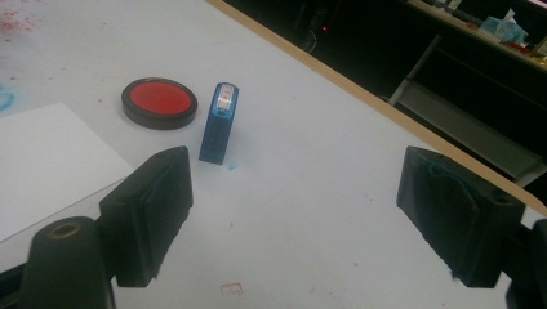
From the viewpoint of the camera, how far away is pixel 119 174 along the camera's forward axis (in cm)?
21.1

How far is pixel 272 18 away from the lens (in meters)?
1.51

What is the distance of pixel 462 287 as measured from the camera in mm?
236

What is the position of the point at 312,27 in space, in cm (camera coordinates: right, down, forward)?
(26.5, -84.3, 185.6)

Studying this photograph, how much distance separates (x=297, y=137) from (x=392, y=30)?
1.55 metres

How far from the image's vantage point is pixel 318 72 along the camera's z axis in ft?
1.65

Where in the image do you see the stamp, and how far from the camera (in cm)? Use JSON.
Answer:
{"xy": [219, 121], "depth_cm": 21.9}

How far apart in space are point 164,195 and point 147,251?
0.02 metres

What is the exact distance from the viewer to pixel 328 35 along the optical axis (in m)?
1.87

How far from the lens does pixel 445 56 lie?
138.5cm

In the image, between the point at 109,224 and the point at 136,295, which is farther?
the point at 136,295

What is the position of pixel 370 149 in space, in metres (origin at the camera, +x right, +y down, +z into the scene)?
(0.120, -0.005, 0.344)

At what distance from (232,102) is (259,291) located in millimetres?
140

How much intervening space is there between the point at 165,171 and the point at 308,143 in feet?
0.80

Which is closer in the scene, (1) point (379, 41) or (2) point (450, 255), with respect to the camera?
(2) point (450, 255)

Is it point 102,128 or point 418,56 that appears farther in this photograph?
point 418,56

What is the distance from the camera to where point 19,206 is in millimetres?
173

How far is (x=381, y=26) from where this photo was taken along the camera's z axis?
5.246 feet
